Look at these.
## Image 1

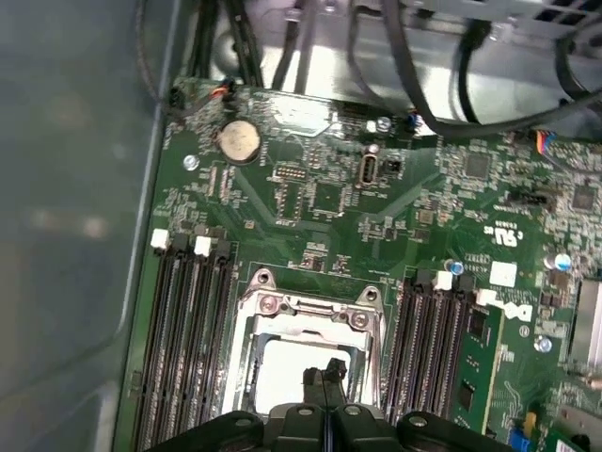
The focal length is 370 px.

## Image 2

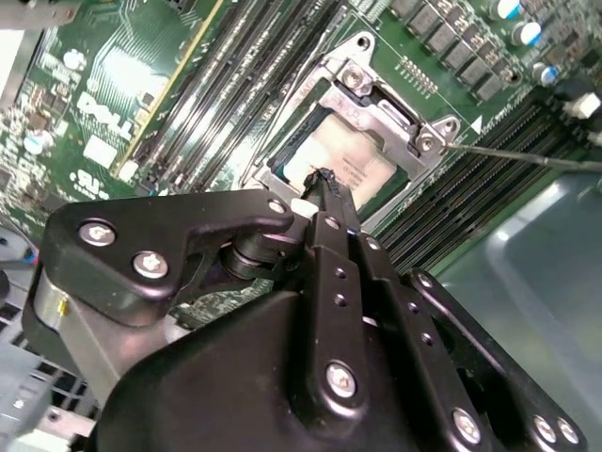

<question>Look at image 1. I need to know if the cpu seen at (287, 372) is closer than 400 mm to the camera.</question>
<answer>yes</answer>
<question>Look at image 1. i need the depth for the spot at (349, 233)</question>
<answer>The spot at (349, 233) sits about 193 mm away.</answer>
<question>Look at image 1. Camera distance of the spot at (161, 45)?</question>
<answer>Looks like 176 mm.</answer>
